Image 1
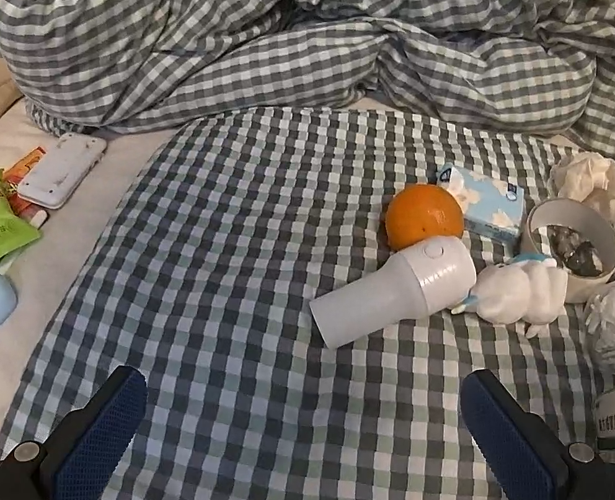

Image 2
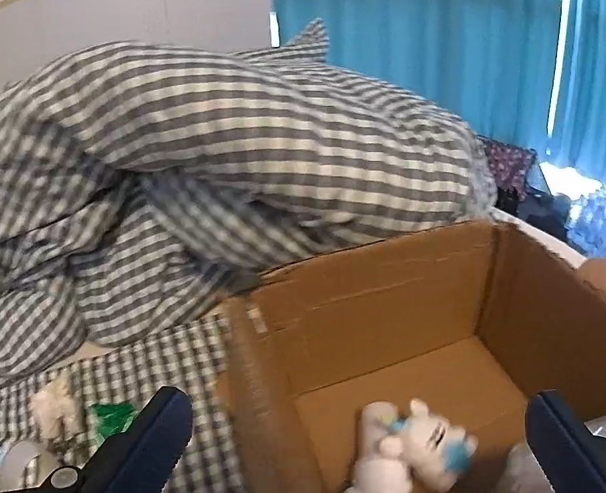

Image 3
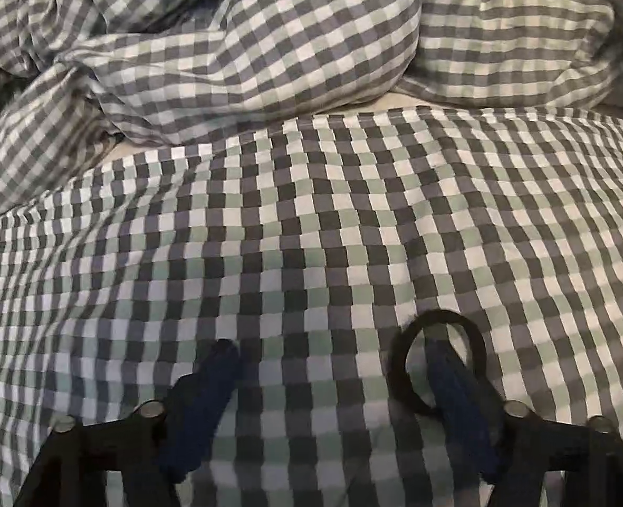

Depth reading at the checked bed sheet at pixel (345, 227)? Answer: approximately 151 millimeters
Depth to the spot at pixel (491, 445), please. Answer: approximately 59 millimeters
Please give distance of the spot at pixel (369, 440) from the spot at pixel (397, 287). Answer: approximately 63 millimeters
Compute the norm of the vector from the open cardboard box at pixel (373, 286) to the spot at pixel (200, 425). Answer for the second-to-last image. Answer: approximately 222 millimeters
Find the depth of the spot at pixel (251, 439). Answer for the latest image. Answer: approximately 102 millimeters
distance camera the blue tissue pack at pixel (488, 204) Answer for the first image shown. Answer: approximately 274 millimeters
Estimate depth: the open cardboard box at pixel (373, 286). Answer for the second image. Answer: approximately 338 millimeters
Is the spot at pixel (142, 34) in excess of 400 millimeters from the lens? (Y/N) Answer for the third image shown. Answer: N
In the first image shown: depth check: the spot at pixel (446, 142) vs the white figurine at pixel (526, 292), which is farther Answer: the spot at pixel (446, 142)
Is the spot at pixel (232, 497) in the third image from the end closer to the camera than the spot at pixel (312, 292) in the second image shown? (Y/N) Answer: Y
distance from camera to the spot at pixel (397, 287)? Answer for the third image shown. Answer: approximately 132 millimeters
